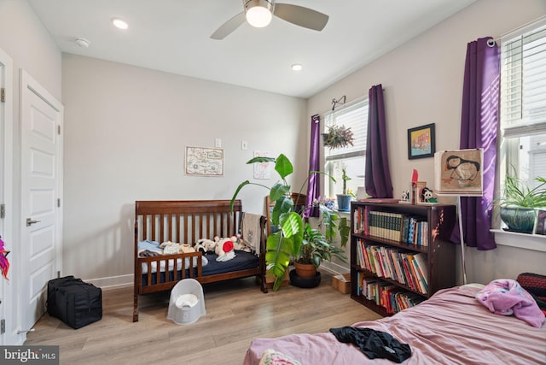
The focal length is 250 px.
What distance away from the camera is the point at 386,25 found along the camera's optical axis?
7.43ft

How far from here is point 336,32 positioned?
2.36 meters

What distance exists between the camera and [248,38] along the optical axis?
96.6 inches

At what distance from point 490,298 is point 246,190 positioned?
9.30 ft

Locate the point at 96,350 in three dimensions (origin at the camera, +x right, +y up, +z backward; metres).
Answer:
(-1.30, -1.23, -1.82)

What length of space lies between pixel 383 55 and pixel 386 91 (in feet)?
1.36

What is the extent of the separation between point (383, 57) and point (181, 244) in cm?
325

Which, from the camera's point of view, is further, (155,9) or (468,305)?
(155,9)

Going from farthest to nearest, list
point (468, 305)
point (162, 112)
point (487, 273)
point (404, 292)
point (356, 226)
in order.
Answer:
point (162, 112) > point (356, 226) > point (404, 292) > point (487, 273) > point (468, 305)

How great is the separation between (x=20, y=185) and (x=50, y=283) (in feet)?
3.47

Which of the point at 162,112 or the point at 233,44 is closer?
the point at 233,44

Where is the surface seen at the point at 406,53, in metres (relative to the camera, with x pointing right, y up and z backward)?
(1.36, 1.31, -2.51)

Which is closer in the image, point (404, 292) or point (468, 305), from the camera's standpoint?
point (468, 305)

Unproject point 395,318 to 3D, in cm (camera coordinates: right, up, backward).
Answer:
(71, -78, -142)

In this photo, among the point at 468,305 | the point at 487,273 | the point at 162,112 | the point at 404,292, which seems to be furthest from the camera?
the point at 162,112

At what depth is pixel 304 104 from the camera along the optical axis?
4.17 m

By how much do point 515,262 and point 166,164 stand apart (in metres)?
3.50

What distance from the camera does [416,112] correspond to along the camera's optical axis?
7.91ft

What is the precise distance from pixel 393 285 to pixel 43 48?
401 centimetres

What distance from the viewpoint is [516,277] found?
5.68 feet

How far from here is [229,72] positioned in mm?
3199

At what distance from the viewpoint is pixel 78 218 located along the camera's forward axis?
2.80 meters

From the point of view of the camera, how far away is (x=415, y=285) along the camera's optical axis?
2041 mm
